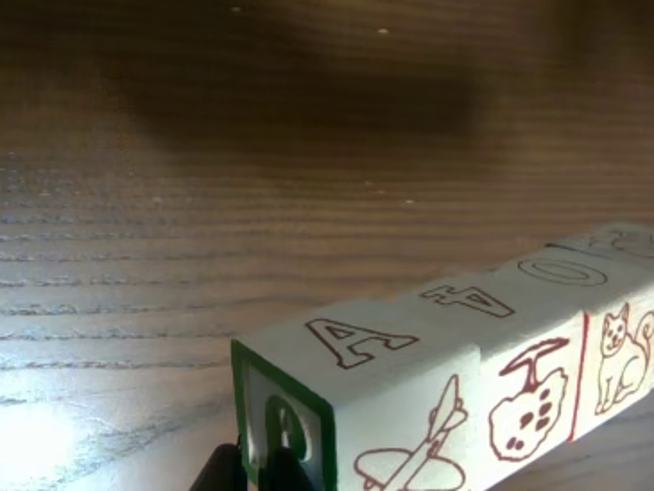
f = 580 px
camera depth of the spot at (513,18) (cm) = 21.7
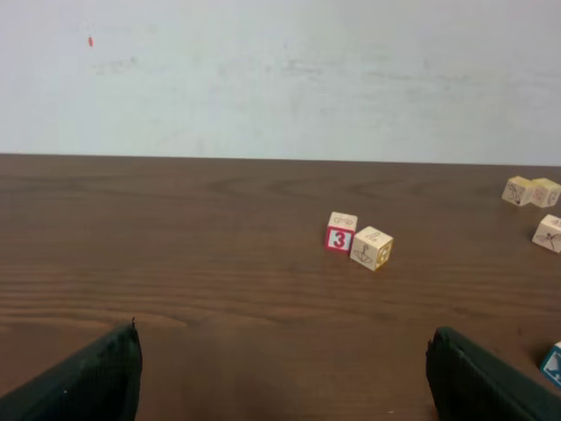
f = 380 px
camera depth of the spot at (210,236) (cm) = 42.1
